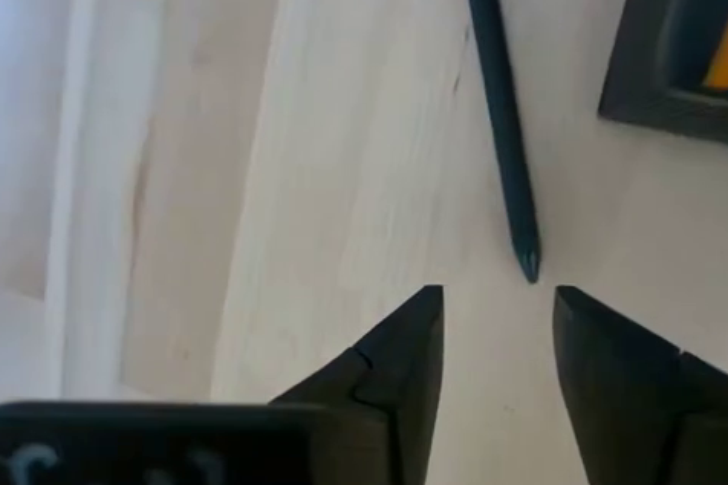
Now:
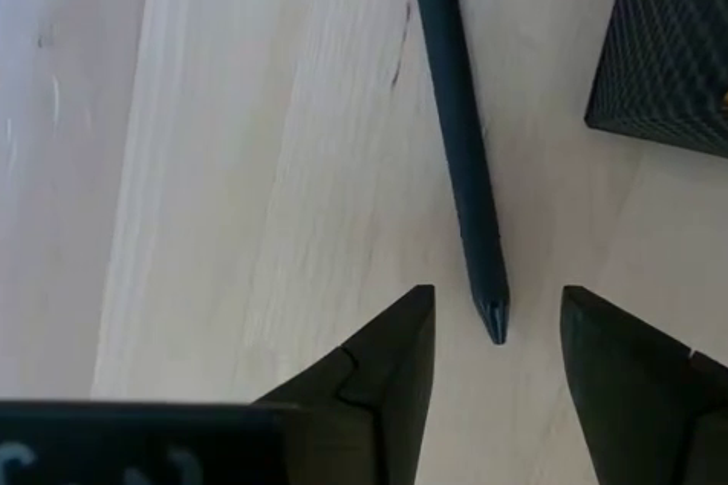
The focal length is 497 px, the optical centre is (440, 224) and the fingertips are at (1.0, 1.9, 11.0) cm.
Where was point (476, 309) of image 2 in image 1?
[515, 257]
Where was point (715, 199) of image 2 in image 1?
[700, 171]
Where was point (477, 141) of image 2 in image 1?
[517, 130]
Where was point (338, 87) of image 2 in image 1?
[413, 92]
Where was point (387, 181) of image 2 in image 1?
[449, 163]
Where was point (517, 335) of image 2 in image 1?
[547, 278]
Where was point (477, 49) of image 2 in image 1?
[517, 61]
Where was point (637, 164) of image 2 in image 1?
[638, 146]
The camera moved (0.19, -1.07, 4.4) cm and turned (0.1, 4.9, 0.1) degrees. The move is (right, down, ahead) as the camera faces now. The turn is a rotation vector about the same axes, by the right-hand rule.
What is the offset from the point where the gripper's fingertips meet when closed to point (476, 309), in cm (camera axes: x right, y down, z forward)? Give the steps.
In image 1: (515, 257)
Lens distortion: small
Corrected for the turn = (515, 257) rotated by (-0.1, -4.9, -0.1) degrees = (472, 257)
Shift in y = 257 - 309 = -52 px
Pixels from centre = 257 - 224 = 33 px
Depth = (focal length * move down - pixels from centre * move ahead) / shift = (497 * (-1.07) - 33 * 4.4) / (-52) = (-531.79 - 145.2) / (-52) = -676.99 / (-52) = 13.0 cm
Right of the camera = (x - centre x) * depth / focal length = (476 - 440) * 13.0 / 497 = 0.9 cm
Down from the camera = (y - centre y) * depth / focal length = (309 - 224) * 13.0 / 497 = 2.2 cm
From the fingertips = (right, down, depth) - fingertips = (0.9, 2.2, 13.0) - (1.0, 1.9, 11.0) = (-0.1, 0.3, 2.0) cm
If I closed now, would that point be between the fingertips? no
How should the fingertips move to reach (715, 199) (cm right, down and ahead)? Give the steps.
In image 1: (700, 171)
Lens distortion: small
Corrected for the turn = (700, 171) rotated by (-0.1, -4.9, -0.1) degrees = (648, 174)
Shift in x = 648 - 715 = -67 px
Pixels from centre = 648 - 440 = 208 px
Depth = (focal length * move right - pixels from centre * move ahead) / shift = (497 * 0.19 - 208 * 4.4) / (-67) = (94.43 - 915.2) / (-67) = -820.77 / (-67) = 12.3 cm
Right of the camera = (x - centre x) * depth / focal length = (715 - 440) * 12.3 / 497 = 6.8 cm
Down from the camera = (y - centre y) * depth / focal length = (199 - 224) * 12.3 / 497 = -0.6 cm
From the fingertips = (right, down, depth) - fingertips = (6.8, -0.6, 12.3) - (1.0, 1.9, 11.0) = (5.8, -2.5, 1.3) cm
If I closed now, would that point be between the fingertips? no
